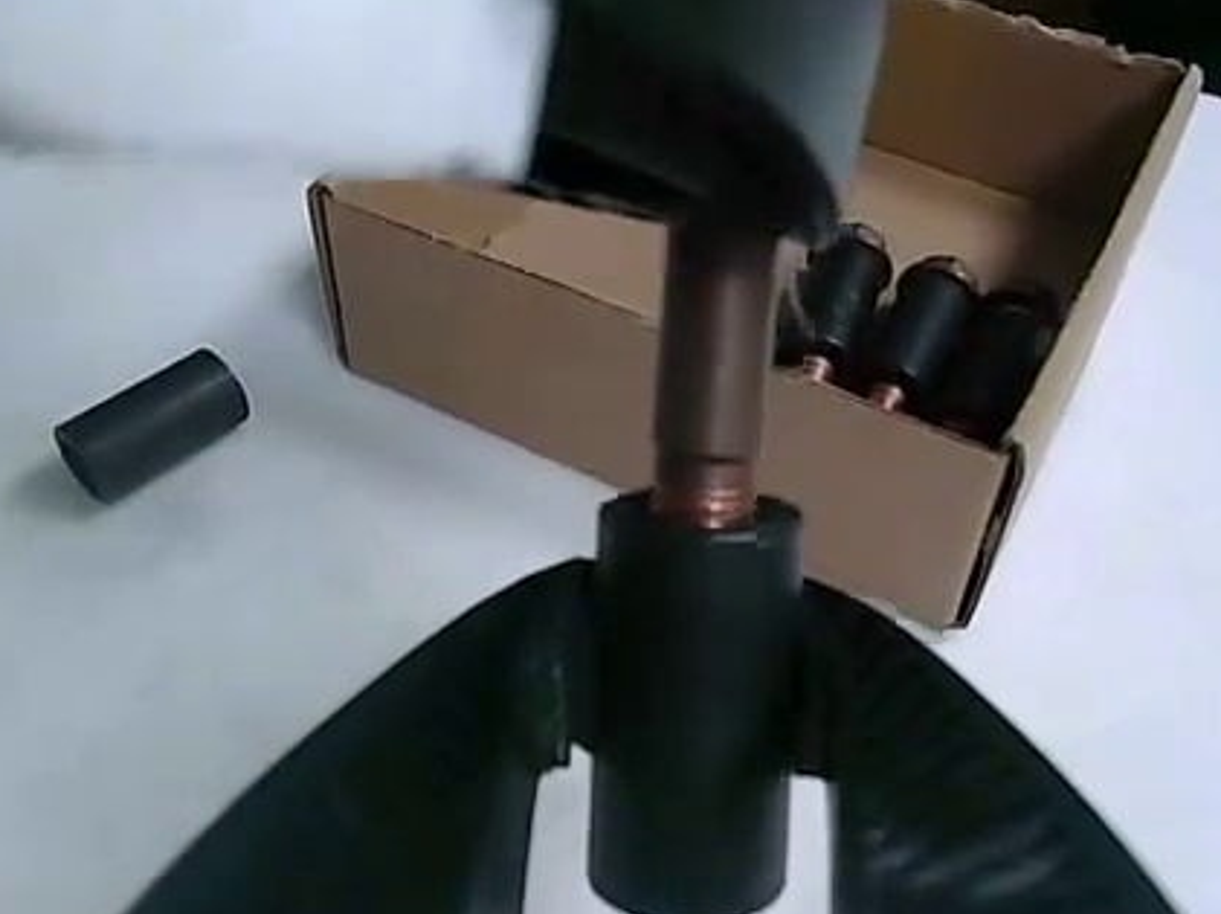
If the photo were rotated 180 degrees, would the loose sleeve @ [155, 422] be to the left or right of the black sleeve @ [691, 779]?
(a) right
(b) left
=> (a) right
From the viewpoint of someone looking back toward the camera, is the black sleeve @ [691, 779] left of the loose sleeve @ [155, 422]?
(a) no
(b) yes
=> (b) yes
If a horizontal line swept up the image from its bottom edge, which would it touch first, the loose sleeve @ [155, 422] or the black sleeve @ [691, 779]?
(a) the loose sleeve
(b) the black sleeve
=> (b) the black sleeve
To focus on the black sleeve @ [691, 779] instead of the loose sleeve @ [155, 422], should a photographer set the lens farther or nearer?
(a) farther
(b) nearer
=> (b) nearer
